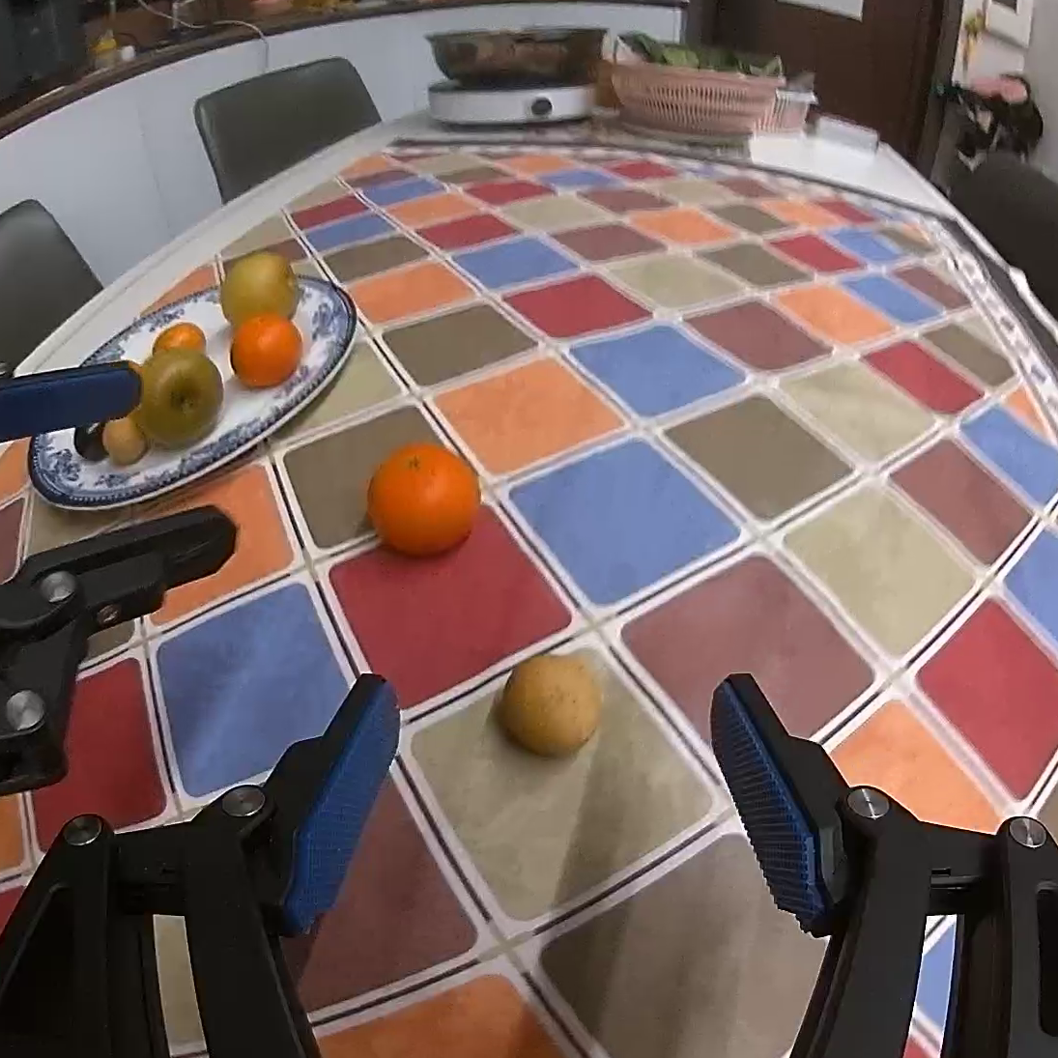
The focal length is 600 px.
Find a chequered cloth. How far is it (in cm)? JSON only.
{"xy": [643, 400], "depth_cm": 27.3}
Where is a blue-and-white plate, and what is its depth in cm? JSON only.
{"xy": [315, 361], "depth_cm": 28.1}
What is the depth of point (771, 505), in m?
0.231
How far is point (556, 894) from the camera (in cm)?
13.9
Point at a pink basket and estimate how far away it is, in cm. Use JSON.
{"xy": [697, 100], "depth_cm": 57.2}
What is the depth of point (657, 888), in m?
0.139
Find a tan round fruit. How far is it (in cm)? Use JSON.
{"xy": [552, 704], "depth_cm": 15.5}
